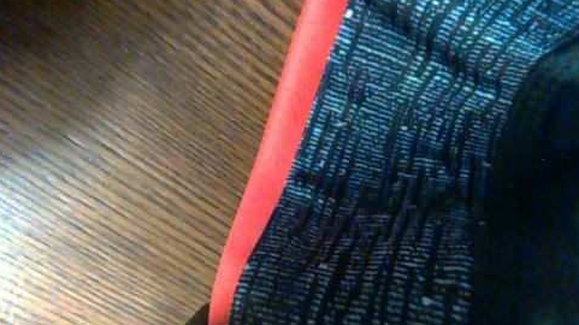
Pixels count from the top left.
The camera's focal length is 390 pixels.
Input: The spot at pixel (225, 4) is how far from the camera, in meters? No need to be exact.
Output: 0.08 m
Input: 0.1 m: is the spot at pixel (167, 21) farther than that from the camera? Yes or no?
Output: no
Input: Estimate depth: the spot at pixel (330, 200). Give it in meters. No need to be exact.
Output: 0.08 m
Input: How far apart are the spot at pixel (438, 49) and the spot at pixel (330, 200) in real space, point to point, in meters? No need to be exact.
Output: 0.04 m
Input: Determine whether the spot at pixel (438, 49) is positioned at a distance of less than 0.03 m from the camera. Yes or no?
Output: no
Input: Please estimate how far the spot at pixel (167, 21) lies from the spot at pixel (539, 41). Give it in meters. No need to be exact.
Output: 0.07 m
